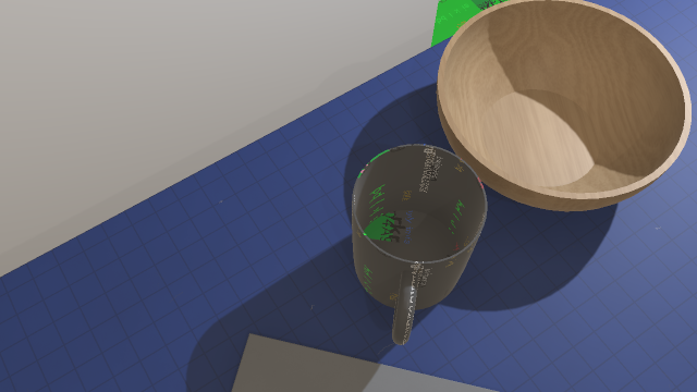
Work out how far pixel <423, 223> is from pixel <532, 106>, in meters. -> 0.135 metres
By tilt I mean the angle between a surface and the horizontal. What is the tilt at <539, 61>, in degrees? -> 42 deg
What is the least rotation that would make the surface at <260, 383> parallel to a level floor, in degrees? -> 0 deg
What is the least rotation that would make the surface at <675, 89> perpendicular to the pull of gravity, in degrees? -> 85 deg
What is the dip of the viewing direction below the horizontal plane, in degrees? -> 62 deg
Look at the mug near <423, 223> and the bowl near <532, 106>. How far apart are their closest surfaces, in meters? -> 0.020 metres
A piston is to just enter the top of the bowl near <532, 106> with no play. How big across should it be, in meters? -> 0.161 metres
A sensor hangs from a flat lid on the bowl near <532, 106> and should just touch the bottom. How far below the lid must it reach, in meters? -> 0.058 metres
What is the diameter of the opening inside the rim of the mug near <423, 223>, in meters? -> 0.075 metres
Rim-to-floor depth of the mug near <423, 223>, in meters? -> 0.082 metres
